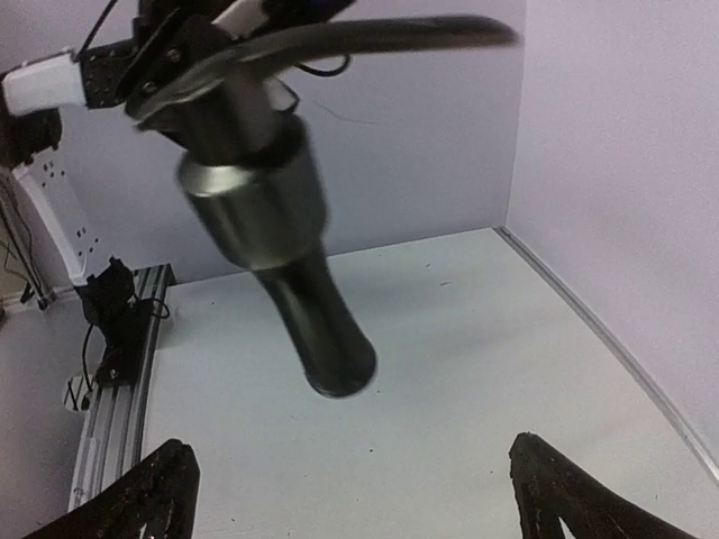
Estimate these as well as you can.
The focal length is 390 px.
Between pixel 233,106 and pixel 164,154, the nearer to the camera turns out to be pixel 233,106.
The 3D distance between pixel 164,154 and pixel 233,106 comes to 57.2cm.
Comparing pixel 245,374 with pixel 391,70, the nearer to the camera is pixel 245,374.
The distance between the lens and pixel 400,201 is 76.7cm.
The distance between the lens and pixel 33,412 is 44.5cm.
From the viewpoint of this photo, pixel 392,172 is 72.8cm away.
